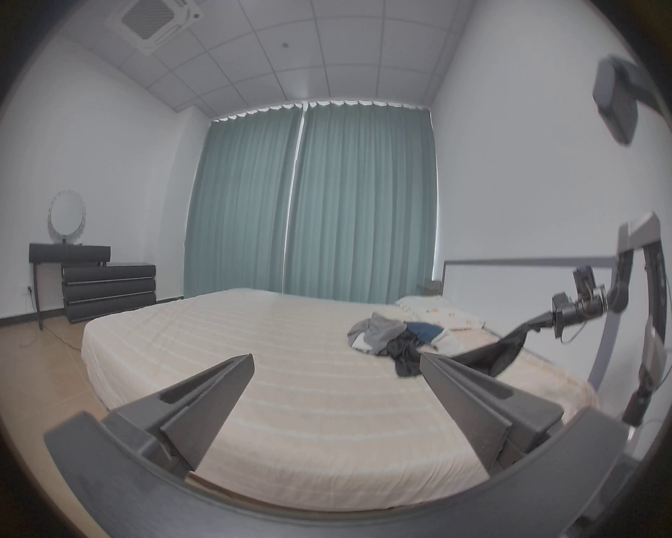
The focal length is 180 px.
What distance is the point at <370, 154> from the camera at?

1.903 metres

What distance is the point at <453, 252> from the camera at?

1.454 metres

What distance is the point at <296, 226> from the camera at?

2.016 metres

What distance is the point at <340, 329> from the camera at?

0.935 metres

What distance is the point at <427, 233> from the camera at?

1.888 metres

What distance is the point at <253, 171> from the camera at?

2.051 metres

